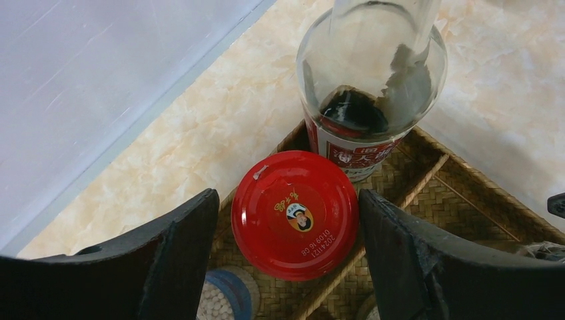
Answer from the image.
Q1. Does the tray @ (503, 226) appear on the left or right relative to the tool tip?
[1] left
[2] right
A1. 2

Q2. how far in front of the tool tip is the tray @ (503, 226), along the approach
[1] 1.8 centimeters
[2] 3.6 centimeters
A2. 2

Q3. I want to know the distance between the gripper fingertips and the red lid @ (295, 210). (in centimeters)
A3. 1.0 centimeters

